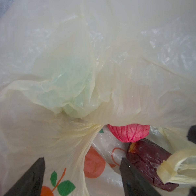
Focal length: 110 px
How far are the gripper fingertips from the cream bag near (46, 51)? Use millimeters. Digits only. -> 89
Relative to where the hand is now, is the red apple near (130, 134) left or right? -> right
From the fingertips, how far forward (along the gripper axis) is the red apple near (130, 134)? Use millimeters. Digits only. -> 54
